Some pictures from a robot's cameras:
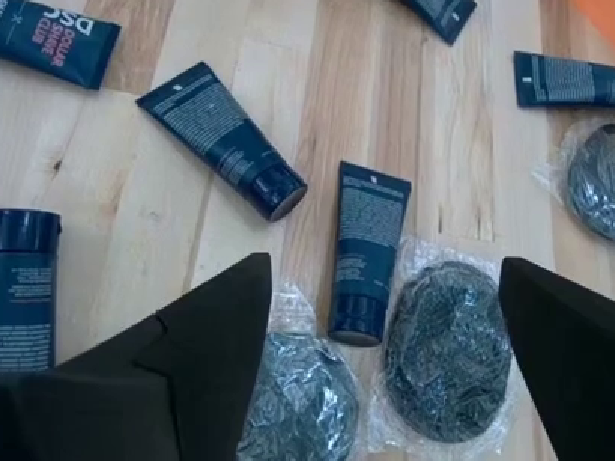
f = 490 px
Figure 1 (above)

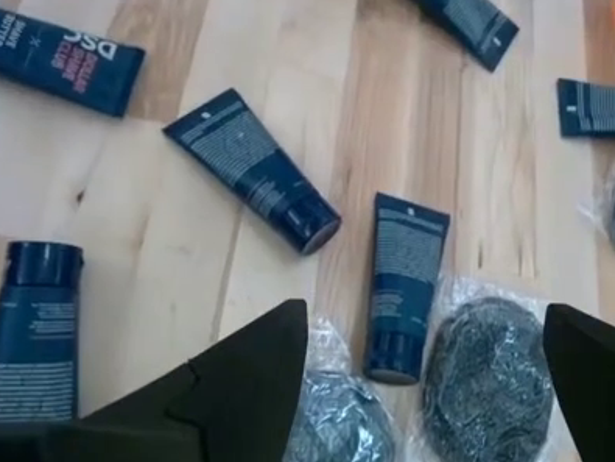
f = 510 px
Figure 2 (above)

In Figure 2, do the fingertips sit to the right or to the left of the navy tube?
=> Right
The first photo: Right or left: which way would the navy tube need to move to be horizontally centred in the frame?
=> Right
